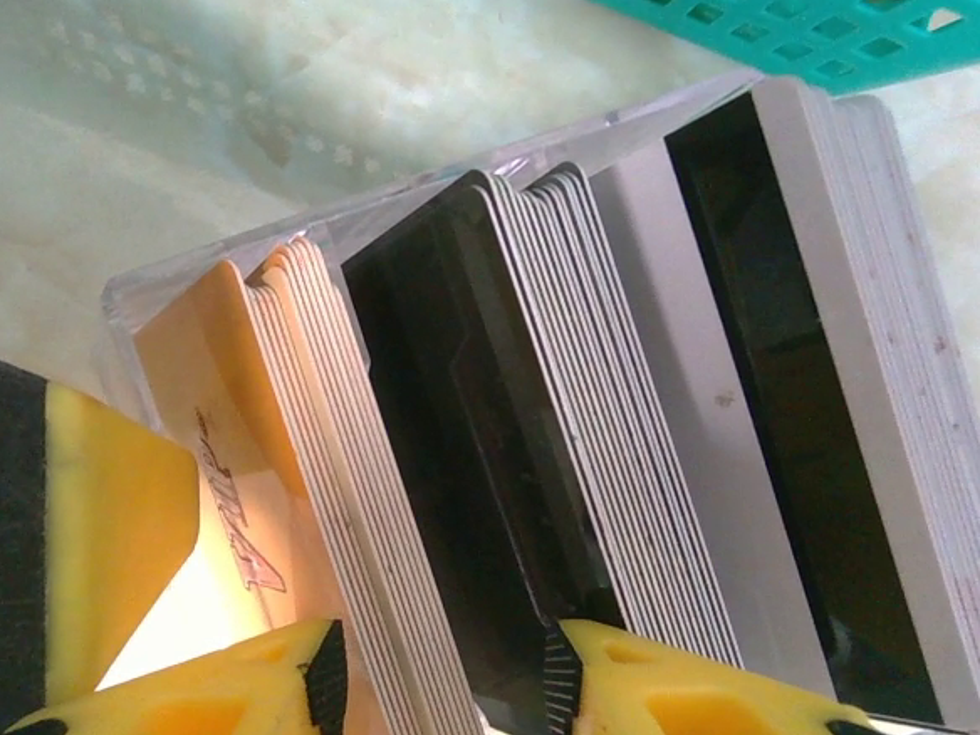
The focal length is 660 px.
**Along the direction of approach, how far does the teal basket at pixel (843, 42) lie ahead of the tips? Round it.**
0.08 m

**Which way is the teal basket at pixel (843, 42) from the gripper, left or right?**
right

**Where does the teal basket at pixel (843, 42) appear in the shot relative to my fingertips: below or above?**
above

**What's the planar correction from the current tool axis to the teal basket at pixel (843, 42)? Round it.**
right by 0.08 m, then up by 0.08 m

